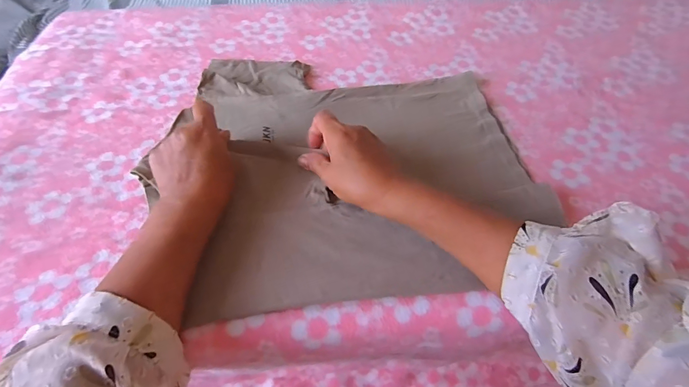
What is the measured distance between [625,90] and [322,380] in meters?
0.603

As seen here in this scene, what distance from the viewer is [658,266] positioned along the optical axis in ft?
0.900

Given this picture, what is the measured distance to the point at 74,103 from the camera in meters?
0.495

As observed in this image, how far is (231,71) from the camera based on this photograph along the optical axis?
1.784 ft

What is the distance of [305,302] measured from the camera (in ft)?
1.047

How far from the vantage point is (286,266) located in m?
0.337

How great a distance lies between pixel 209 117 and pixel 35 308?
0.231 metres

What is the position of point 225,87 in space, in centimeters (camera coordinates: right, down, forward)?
(-16.7, -14.9, 50.7)

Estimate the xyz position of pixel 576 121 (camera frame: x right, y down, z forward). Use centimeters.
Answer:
(31.2, -9.8, 48.6)

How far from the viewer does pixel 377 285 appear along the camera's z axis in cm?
32.5

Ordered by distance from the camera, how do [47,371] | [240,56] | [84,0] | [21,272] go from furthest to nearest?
1. [84,0]
2. [240,56]
3. [21,272]
4. [47,371]

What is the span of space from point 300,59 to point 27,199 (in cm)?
39.7

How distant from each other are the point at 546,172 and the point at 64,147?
1.915 ft

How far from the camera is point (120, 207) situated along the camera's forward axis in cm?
38.7

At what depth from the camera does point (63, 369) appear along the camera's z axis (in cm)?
23.2

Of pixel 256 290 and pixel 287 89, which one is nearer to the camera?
pixel 256 290

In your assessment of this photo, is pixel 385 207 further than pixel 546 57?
No

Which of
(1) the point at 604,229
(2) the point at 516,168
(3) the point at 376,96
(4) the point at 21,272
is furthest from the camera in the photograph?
(3) the point at 376,96

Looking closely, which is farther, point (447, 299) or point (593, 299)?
point (447, 299)

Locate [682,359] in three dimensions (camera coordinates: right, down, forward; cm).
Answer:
(21.5, 10.5, 22.9)

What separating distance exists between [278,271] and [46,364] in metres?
0.172

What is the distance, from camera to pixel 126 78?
0.535 metres

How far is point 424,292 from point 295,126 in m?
0.261
